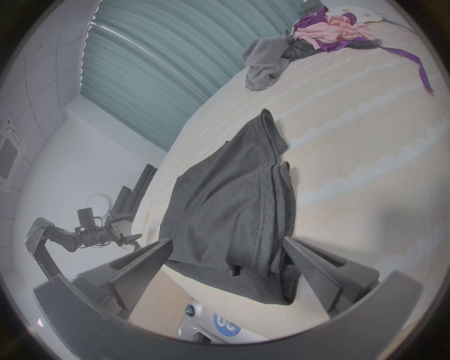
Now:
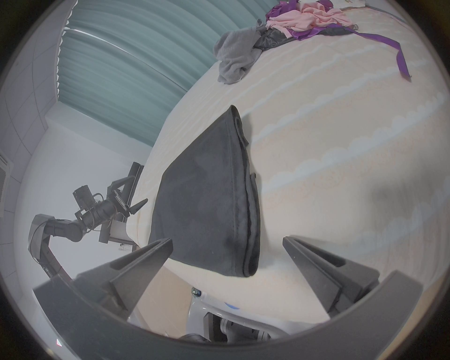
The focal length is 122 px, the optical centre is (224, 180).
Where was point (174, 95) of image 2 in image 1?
[195, 102]
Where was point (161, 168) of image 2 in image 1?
[177, 170]
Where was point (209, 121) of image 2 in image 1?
[236, 124]
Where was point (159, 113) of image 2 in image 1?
[177, 118]
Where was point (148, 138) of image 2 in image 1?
[164, 142]
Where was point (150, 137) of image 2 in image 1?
[166, 142]
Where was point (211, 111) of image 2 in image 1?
[238, 116]
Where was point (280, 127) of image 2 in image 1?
[325, 132]
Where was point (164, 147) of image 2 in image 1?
[181, 150]
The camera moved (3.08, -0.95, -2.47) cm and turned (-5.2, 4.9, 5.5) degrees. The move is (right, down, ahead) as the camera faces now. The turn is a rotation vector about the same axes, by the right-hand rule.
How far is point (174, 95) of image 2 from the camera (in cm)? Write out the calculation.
Match in image 1: (195, 102)
Lens distortion: too large to triangulate
Depth ≈ 141.6 cm
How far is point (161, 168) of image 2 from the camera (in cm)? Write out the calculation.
Match in image 1: (177, 170)
Lens distortion: too large to triangulate
Depth ≈ 49.0 cm
